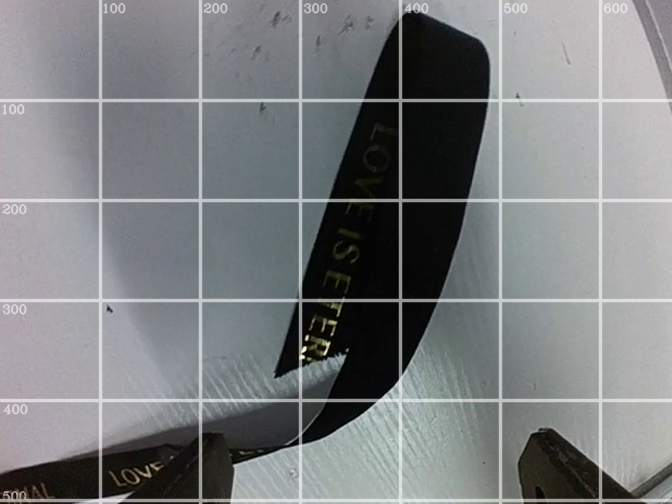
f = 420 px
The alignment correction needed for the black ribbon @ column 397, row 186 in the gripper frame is 0.005 m right and 0.042 m up.
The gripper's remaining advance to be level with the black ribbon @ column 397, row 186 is 0.077 m.
